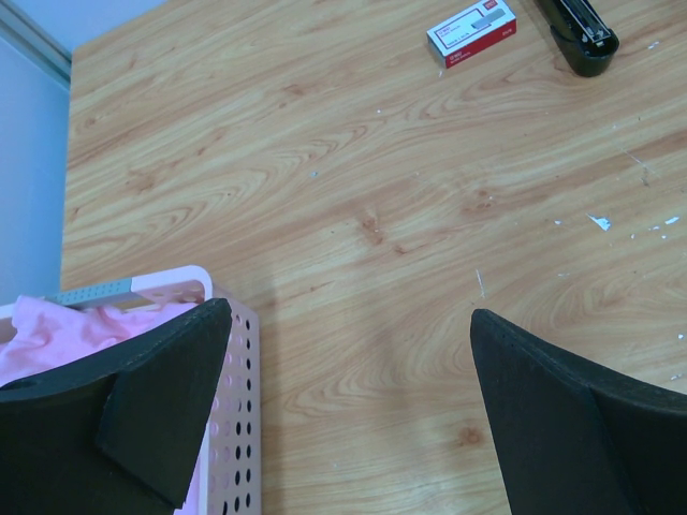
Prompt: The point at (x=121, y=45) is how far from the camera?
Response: It's roughly 541 millimeters from the lens.

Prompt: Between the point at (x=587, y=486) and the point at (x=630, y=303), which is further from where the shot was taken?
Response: My answer is the point at (x=630, y=303).

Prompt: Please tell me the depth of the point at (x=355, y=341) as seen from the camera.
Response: Roughly 316 millimeters.

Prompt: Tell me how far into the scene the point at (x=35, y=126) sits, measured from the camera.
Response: 511 millimeters from the camera.

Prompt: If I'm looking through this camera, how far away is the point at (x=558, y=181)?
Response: The camera is 312 millimeters from the point at (x=558, y=181).

